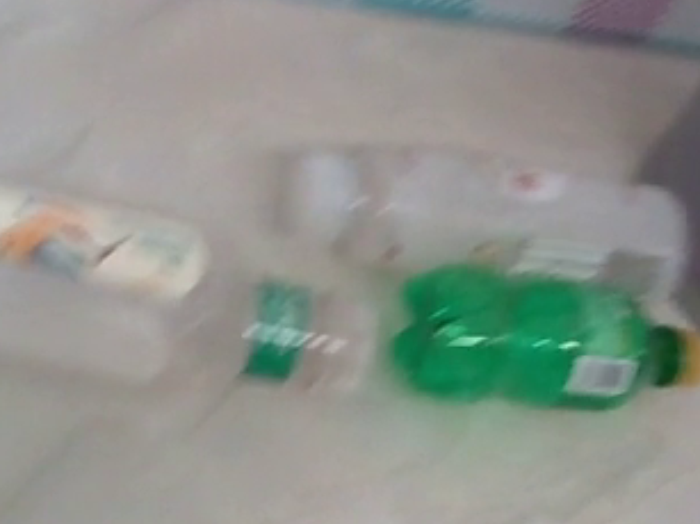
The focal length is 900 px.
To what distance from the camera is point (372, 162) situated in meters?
0.40

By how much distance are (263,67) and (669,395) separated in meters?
0.28

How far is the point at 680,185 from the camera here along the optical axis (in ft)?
1.63

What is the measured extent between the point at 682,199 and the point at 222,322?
0.944 feet

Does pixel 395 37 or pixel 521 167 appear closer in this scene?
pixel 521 167

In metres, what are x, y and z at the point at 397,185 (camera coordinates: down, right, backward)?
(-0.033, 0.022, -0.397)

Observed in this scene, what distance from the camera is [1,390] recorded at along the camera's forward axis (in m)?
0.34

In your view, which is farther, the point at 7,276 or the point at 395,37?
the point at 395,37

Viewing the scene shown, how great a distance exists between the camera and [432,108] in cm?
53.7

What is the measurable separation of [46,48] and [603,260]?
0.945 feet

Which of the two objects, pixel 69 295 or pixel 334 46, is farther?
pixel 334 46

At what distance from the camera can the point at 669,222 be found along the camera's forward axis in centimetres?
44.2

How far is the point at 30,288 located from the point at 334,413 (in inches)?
5.15

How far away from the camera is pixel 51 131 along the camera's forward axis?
16.68 inches

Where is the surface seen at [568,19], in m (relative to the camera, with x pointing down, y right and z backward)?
(-0.184, 0.167, -0.673)

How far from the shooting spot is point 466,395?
1.259 feet

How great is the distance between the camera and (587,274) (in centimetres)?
42.8

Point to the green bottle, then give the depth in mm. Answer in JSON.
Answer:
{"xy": [525, 336], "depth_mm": 376}
